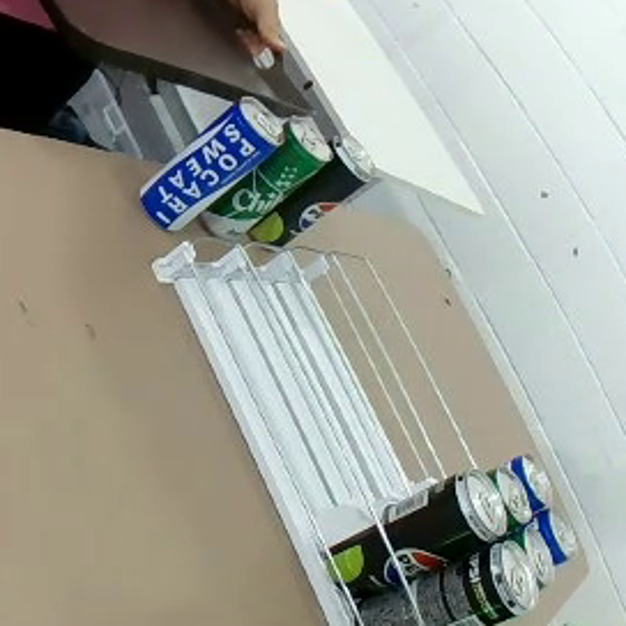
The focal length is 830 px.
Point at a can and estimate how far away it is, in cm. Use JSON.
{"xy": [238, 141], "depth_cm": 65.9}
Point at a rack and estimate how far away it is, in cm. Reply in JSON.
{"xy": [304, 337], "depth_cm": 80.7}
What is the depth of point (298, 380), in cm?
75.6
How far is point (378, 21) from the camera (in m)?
2.23
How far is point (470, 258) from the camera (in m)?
2.13
